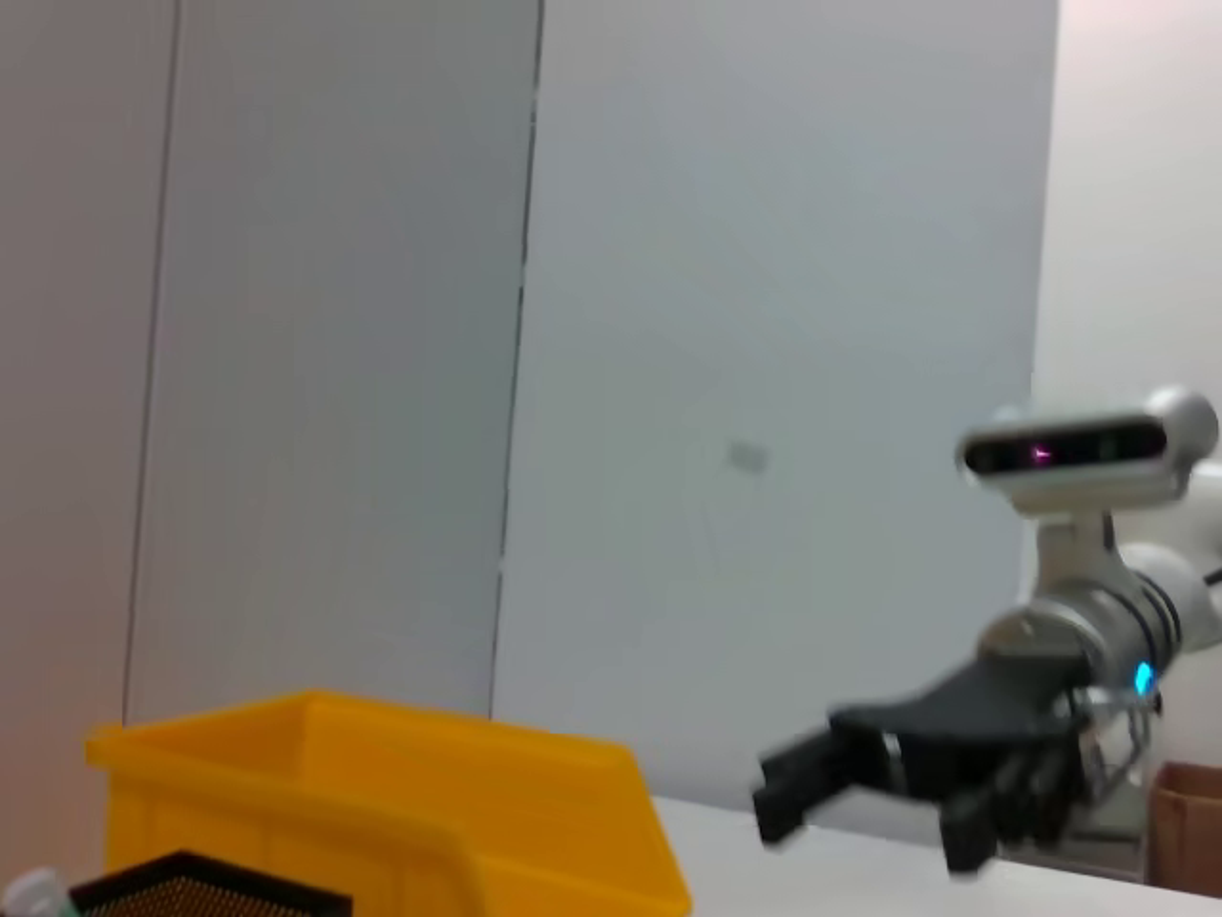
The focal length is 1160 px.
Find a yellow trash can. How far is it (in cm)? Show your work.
Position in the image: (583, 839)
Opposite edges: (95, 764), (673, 858)
Size in pixels = √((673 − 95)² + (858 − 764)²) = 586 px
True size ≈ 24.3 cm
Distance from the camera = focal length × true size ÷ size in pixels = 1160 × 24.3 ÷ 586 = 48.1 cm
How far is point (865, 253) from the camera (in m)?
0.878
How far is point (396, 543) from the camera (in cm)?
81.5
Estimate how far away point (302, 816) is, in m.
0.432
